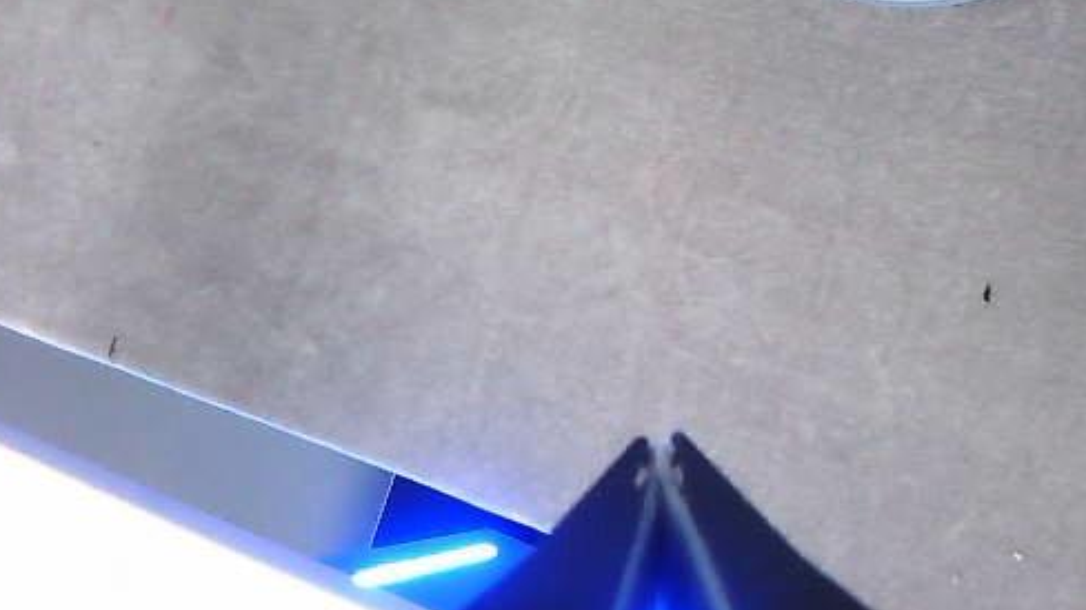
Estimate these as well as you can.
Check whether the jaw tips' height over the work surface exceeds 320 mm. no
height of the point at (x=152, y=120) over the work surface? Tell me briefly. Relative to the work surface, the height of the point at (x=152, y=120) is 0 mm.
